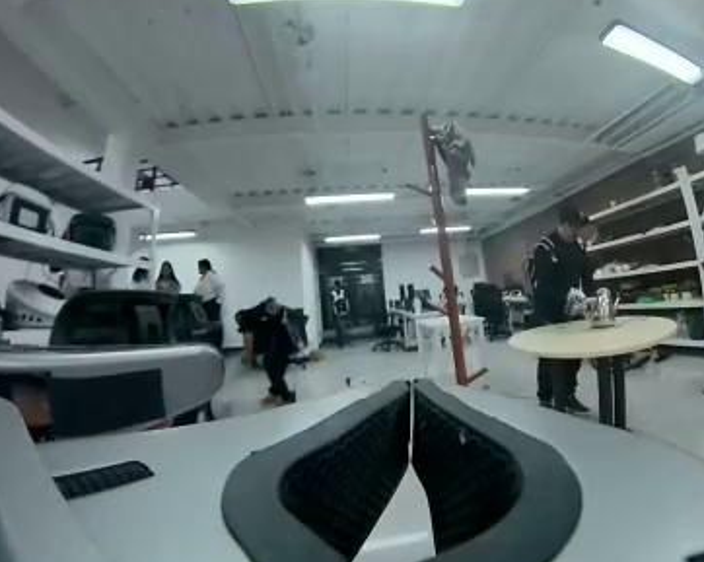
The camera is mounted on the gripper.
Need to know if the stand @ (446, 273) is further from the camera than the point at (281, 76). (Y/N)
N.
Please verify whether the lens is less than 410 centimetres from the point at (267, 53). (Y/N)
Y.
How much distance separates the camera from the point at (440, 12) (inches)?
51.4 inches.
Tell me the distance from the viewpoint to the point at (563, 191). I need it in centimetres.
379.6 centimetres.
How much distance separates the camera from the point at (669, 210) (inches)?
80.2 inches.
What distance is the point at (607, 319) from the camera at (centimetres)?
129.3 centimetres.
